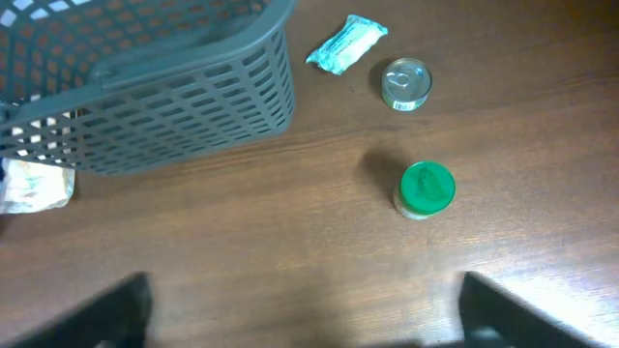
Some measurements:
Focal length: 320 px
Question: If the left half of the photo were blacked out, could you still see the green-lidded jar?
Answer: yes

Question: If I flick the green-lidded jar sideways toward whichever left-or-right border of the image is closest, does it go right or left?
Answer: right

